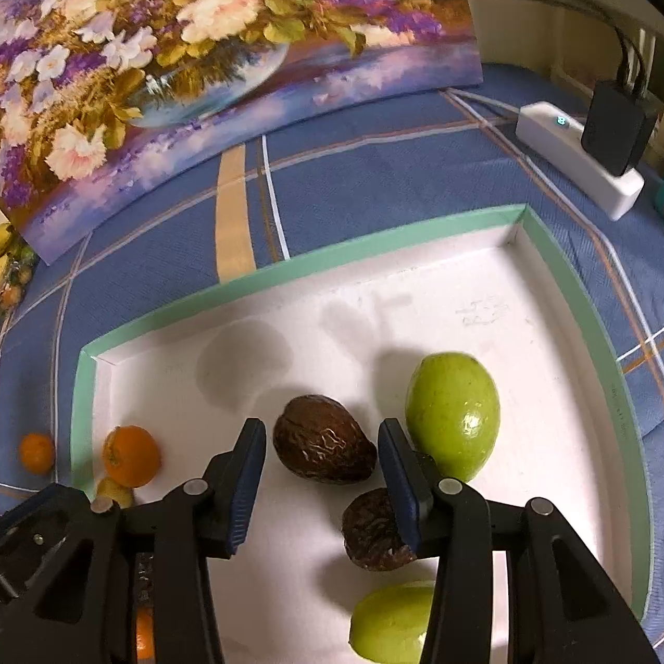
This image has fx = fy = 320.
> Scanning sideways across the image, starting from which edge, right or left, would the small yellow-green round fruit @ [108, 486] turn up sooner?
left
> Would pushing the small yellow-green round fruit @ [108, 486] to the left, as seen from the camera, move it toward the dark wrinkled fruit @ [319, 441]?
no
